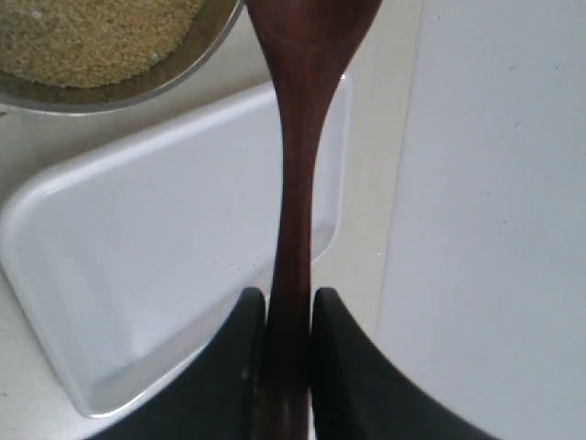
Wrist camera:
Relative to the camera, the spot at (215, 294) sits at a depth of 14.0 inches.
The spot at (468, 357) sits 22.5 inches from the camera.
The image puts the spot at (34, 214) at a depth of 8.7 inches.
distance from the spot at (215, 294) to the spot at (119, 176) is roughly 5.7 inches
